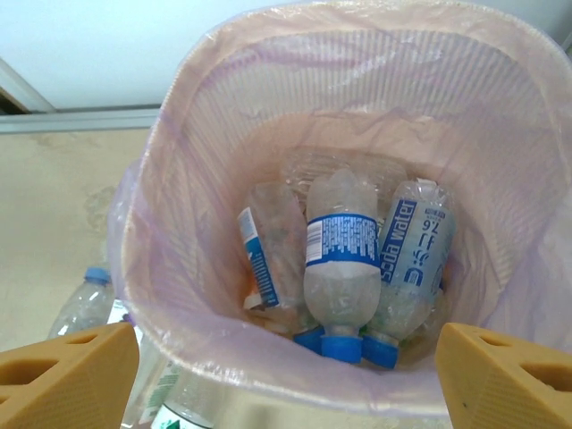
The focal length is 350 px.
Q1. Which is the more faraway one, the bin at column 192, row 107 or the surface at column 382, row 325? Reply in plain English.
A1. Seen from the camera, of the bin at column 192, row 107 and the surface at column 382, row 325 the further one is the surface at column 382, row 325.

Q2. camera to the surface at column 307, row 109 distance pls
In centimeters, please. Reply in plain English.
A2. From where the picture was taken, the surface at column 307, row 109 is about 32.7 cm away.

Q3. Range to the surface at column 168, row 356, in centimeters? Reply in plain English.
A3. The surface at column 168, row 356 lies at roughly 16.2 cm from the camera.

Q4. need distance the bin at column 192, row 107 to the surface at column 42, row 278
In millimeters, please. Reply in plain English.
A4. The distance separating the bin at column 192, row 107 and the surface at column 42, row 278 is roughly 444 mm.

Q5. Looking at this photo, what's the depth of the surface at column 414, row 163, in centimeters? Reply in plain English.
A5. The surface at column 414, row 163 sits 37.2 cm from the camera.

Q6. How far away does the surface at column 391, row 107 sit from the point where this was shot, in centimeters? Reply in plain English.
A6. The surface at column 391, row 107 lies at roughly 31.3 cm from the camera.

